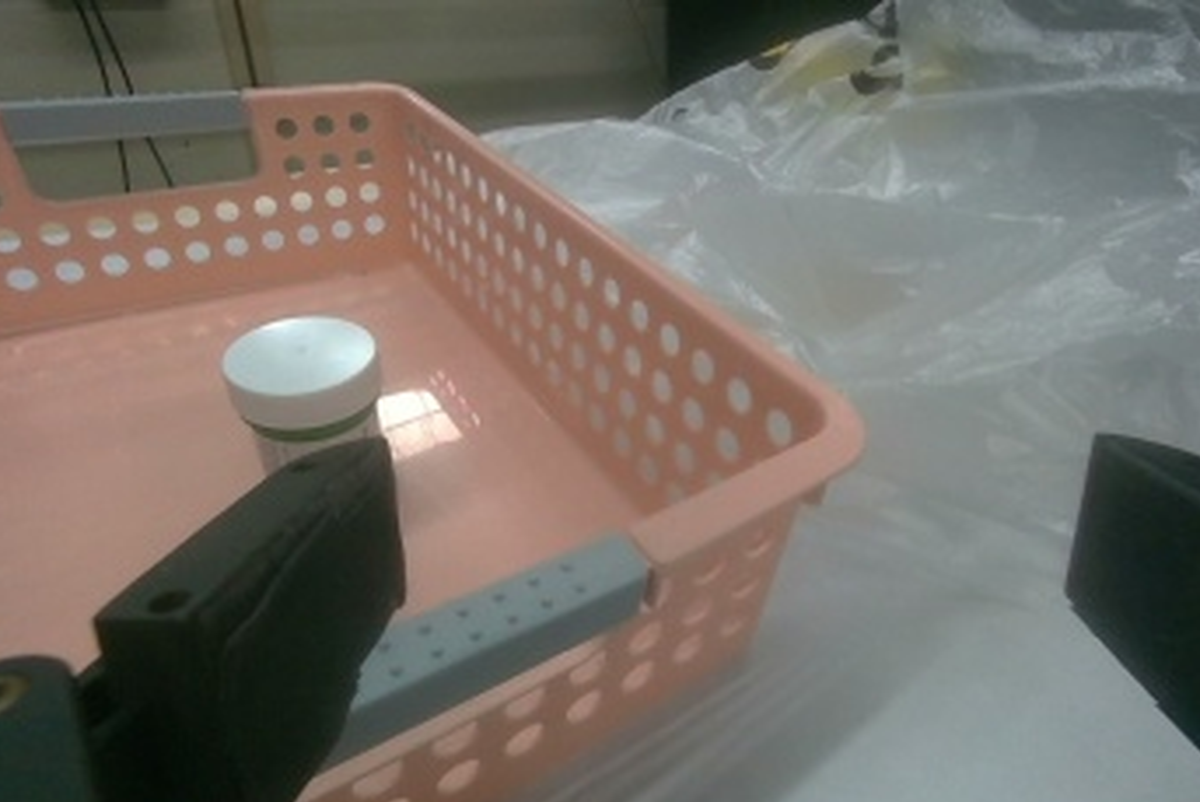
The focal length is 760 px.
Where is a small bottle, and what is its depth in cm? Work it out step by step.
Pixel: (302, 376)
Edges: (235, 409), (377, 360)
Span in the image = √((377 − 235)² + (409 − 360)²) = 150 px
True span ≈ 3.9 cm
Distance = focal length × true span ÷ span in the image = 760 × 3.9 ÷ 150 = 19.8 cm
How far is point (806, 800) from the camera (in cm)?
18.6
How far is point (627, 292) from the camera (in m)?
0.225
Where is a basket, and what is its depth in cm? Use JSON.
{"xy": [596, 415], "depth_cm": 25.9}
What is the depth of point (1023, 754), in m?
0.201
